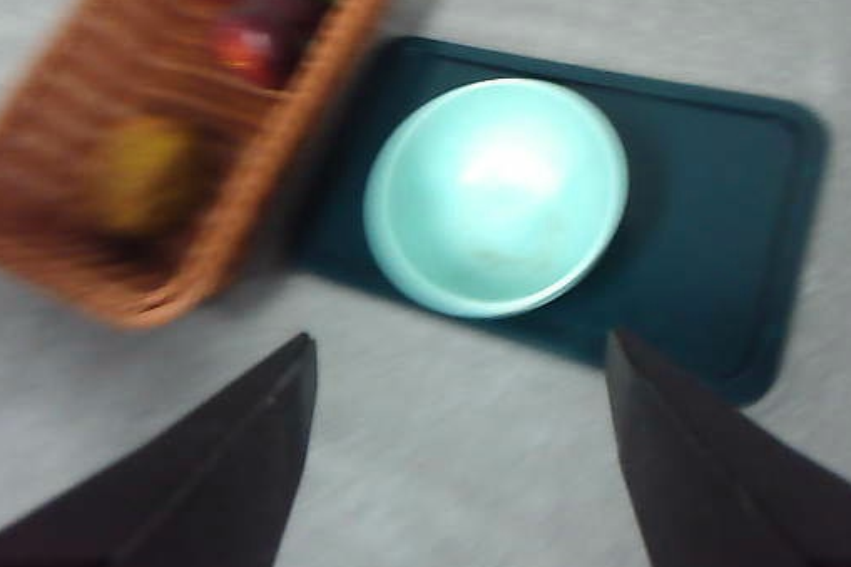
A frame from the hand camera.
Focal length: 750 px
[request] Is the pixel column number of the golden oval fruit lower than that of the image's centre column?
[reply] Yes
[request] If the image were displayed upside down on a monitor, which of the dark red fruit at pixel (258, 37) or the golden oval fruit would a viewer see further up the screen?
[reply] The golden oval fruit
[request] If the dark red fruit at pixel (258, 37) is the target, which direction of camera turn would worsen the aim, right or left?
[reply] Right
